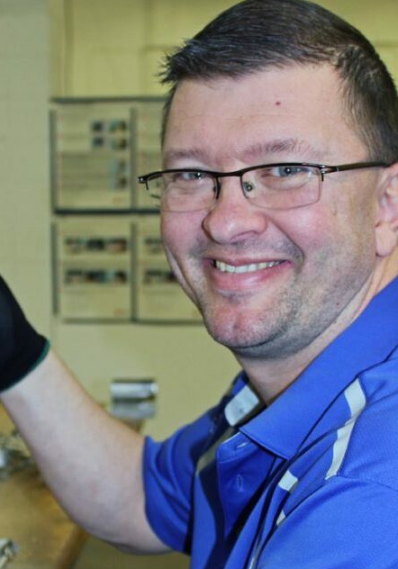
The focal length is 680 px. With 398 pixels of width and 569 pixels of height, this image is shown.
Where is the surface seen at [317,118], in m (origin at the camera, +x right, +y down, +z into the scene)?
(0.14, -0.19, 0.78)

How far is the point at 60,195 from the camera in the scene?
263 centimetres

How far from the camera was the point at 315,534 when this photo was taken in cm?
58

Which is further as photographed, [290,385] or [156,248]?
[156,248]

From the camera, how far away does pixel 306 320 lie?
2.67 feet

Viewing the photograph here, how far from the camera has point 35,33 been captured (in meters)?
2.52

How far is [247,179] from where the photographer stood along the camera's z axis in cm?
79

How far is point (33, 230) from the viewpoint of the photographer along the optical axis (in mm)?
2633

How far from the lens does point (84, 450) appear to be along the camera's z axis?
42.3 inches

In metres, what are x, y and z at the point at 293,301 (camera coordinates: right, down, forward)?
(0.11, 0.02, 0.81)

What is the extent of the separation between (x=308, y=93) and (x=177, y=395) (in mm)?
2073

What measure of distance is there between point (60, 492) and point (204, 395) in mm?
1648

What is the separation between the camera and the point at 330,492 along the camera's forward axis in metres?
0.58

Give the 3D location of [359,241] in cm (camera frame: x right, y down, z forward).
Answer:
(19, -5, 81)

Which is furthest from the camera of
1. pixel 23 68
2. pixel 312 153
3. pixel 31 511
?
pixel 23 68

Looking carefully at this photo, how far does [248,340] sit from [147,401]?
1145 millimetres

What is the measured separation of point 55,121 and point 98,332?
2.75ft

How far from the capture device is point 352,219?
80 centimetres

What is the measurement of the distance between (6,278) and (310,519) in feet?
7.39

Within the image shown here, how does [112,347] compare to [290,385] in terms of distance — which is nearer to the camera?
[290,385]

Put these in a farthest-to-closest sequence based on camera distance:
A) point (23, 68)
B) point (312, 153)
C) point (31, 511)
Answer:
point (23, 68)
point (31, 511)
point (312, 153)

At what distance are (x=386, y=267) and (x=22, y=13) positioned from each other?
6.90 ft

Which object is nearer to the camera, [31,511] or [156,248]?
[31,511]
